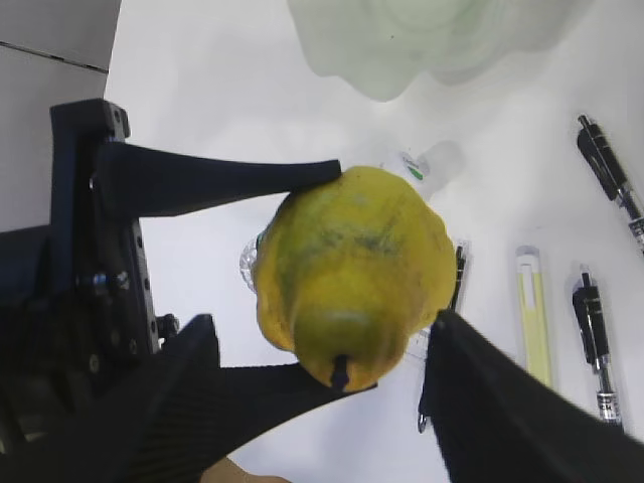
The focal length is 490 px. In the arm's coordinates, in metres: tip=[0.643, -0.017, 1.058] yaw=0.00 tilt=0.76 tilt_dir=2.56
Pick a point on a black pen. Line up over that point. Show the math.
Black pen: at (594, 146)
Spot straight below the gripper: (561, 246)
Offset right in the image: about 0.019 m
Offset up in the image: about 0.066 m
Image right, in the arm's axes = (cos(yaw), sin(yaw)) = (cos(0.00), sin(0.00)) = (1.000, 0.000)
Image up, in the arm's axes = (-sin(yaw), cos(yaw)) = (0.000, 1.000)
Move = offset right * image right + offset up * image up = 0.019 * (1.000, 0.000) + 0.066 * (0.000, 1.000) = (0.019, 0.066) m
Target = tip + move = (0.643, -0.017) + (0.019, 0.066) = (0.662, 0.049) m
Length of the move = sqrt(0.019^2 + 0.066^2) = 0.069 m
Lined up to begin with (within 0.02 m)? 0.069 >= 0.02, so no
